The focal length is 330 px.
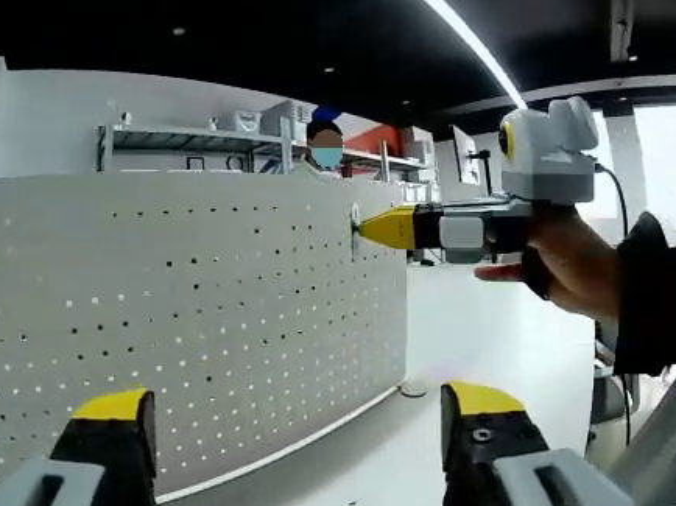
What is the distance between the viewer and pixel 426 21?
2.554 meters

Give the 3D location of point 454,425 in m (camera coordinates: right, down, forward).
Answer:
(0.038, 0.054, 0.089)

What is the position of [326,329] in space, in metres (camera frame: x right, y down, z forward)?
(-0.014, 0.103, 0.438)

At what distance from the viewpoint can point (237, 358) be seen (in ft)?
1.124

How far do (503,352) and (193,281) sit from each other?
2.212ft

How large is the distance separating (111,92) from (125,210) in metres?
2.842

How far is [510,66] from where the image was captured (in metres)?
3.470

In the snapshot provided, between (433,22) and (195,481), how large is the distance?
3595 millimetres

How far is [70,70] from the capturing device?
1.767m

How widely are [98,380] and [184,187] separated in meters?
0.210

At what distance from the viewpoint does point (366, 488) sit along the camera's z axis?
0.323 m

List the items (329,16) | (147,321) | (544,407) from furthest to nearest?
(329,16), (544,407), (147,321)

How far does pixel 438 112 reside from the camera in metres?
5.095

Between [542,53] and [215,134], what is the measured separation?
4052 millimetres

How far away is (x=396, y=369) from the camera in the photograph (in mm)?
571

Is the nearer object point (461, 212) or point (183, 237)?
point (461, 212)

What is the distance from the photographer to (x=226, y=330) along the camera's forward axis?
0.333 metres

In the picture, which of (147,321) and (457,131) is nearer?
(147,321)

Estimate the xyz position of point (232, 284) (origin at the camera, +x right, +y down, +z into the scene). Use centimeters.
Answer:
(-11.1, 3.4, 33.6)

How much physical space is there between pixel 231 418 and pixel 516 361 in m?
0.581

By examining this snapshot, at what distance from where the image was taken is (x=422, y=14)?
2.452 m

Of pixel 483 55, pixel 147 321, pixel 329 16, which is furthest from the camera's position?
pixel 483 55

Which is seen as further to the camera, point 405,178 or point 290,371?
point 405,178
